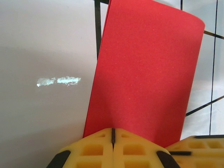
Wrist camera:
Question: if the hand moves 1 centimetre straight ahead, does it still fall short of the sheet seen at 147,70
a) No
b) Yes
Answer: b) Yes

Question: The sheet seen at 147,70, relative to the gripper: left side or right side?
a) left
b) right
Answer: b) right

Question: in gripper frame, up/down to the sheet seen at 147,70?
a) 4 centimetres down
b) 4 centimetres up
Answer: b) 4 centimetres up

